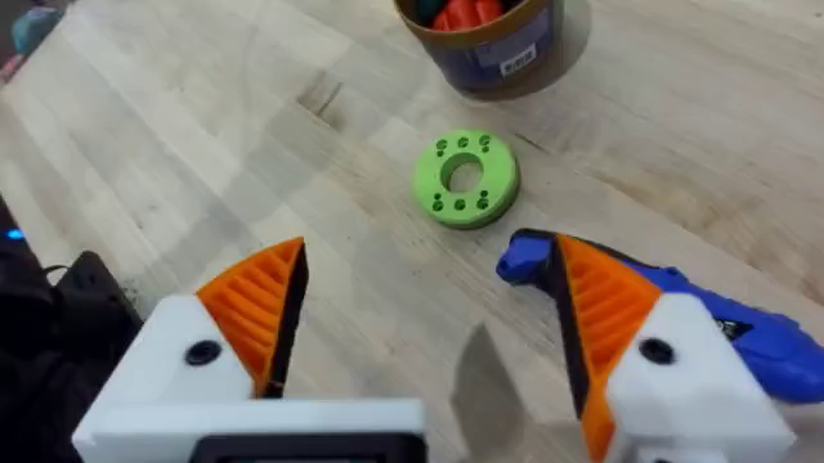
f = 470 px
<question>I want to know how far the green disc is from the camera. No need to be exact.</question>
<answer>Its depth is about 15 inches.</answer>
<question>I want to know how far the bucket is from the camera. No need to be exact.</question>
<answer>Its depth is about 15 inches.</answer>
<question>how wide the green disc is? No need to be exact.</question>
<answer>Best guess: 3 inches.</answer>
